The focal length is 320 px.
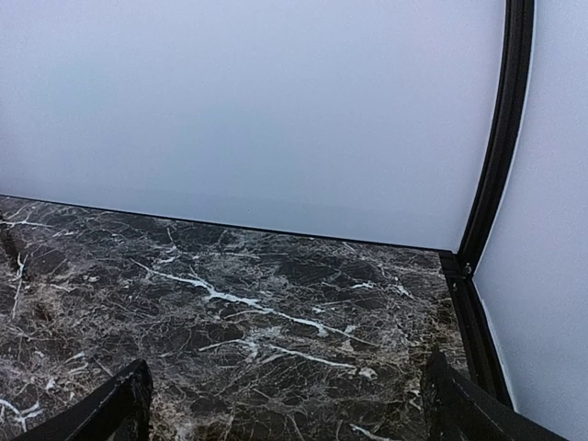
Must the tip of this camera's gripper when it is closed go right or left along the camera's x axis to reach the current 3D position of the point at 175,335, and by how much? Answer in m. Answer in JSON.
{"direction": "left", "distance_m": 0.111}

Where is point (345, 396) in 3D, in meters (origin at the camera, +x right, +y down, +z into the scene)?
(0.051, 0.148, 0.236)

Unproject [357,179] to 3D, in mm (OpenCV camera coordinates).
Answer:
(103, -60, 438)

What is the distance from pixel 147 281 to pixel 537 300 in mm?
452

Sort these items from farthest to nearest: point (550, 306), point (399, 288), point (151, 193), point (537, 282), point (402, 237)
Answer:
1. point (151, 193)
2. point (402, 237)
3. point (399, 288)
4. point (537, 282)
5. point (550, 306)

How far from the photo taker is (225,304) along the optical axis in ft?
1.093

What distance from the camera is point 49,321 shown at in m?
0.284

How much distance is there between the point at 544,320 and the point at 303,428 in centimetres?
25.7

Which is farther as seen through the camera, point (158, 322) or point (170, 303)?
point (170, 303)

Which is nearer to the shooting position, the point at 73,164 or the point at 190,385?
the point at 190,385

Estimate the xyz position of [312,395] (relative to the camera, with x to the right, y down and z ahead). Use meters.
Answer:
(0.023, 0.147, 0.237)

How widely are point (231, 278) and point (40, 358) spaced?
0.245 metres

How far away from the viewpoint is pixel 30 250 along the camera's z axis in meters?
0.402

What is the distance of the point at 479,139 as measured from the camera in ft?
1.218

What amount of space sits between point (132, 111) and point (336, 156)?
1.106ft

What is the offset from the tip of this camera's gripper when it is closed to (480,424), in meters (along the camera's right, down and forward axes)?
(0.048, -0.002, -0.037)

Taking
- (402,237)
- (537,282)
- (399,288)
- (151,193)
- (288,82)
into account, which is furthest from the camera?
(151,193)

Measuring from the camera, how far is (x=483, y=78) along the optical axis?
33.2cm

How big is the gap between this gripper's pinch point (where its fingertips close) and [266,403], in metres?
0.169

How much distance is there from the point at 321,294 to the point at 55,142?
1.961 ft

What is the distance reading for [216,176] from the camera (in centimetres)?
48.2

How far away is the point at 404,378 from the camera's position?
247 millimetres

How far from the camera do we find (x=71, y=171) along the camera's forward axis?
1.782ft

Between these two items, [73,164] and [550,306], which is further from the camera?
[73,164]

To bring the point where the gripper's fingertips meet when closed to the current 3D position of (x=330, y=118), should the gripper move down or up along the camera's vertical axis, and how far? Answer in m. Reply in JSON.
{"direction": "up", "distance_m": 0.191}

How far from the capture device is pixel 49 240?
429 millimetres

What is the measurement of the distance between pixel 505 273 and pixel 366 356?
0.228 meters
